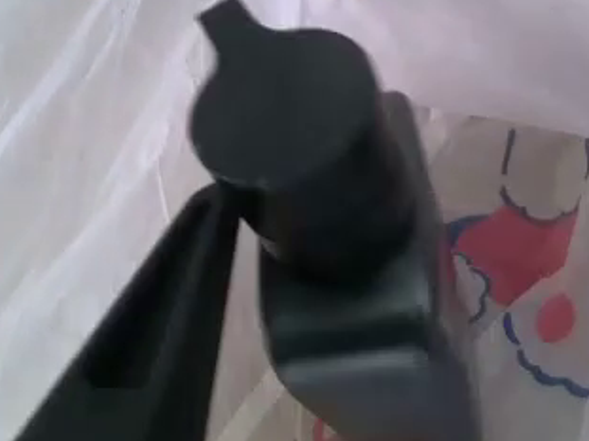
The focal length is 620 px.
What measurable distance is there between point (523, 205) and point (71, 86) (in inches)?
7.95

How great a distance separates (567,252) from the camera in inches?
7.39

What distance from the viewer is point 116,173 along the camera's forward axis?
262 millimetres

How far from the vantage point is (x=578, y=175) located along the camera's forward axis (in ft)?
0.608

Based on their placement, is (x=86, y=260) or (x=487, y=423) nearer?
(x=487, y=423)

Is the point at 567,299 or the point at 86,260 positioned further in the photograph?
the point at 86,260

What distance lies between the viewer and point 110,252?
247mm

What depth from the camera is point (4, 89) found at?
29.6 cm

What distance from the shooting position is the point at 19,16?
31.2cm

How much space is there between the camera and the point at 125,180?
0.259 meters

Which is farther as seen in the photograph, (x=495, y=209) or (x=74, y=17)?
(x=74, y=17)

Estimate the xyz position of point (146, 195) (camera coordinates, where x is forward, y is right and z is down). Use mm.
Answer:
(252, -57, -10)

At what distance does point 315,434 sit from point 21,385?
112 millimetres

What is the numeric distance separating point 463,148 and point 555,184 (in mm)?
33

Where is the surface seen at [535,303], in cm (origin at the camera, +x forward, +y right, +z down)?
(19.0, 7.6, 2.6)

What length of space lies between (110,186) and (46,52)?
84 millimetres

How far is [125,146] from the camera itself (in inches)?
10.45
